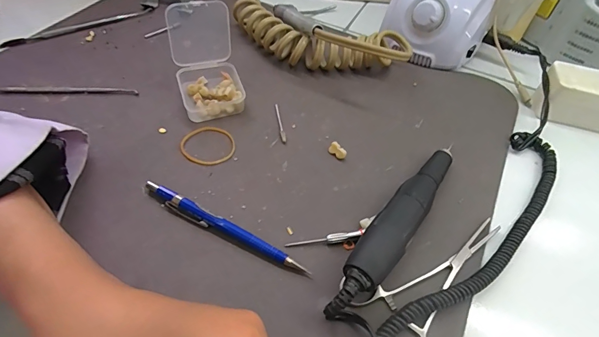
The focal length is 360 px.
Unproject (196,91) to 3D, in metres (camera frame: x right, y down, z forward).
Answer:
(-0.096, -0.072, 0.335)

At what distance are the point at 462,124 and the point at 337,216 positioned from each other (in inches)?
6.49

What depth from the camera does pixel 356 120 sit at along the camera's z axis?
0.343m

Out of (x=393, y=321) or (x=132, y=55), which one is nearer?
(x=393, y=321)

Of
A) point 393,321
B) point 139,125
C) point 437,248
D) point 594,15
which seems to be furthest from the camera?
point 594,15

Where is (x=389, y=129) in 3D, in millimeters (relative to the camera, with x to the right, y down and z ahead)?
(85, -37, 338)

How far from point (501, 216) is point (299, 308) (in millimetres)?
176

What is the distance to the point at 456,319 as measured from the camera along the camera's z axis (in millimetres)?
233

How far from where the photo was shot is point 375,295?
0.237m

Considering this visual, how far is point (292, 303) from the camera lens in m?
0.234

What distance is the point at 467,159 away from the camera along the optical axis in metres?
0.315

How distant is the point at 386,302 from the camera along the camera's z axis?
23.7 centimetres

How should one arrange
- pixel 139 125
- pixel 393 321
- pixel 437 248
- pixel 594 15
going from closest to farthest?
1. pixel 393 321
2. pixel 437 248
3. pixel 139 125
4. pixel 594 15

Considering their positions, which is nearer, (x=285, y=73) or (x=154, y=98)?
(x=154, y=98)

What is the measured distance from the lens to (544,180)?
0.994 ft

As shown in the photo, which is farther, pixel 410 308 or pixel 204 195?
pixel 204 195

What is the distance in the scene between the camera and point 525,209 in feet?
0.941

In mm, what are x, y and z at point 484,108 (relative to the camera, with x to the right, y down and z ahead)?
(185, -60, 357)

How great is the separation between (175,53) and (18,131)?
145 mm

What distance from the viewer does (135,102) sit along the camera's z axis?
33.6 cm

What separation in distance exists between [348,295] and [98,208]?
0.619 ft

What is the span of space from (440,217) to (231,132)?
0.629ft
